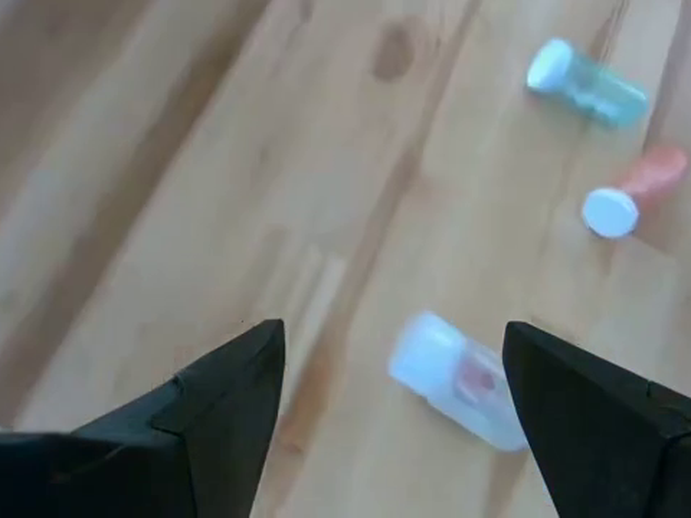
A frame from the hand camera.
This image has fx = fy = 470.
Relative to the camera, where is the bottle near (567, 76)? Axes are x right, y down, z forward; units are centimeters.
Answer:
(10.9, -9.8, 24.4)
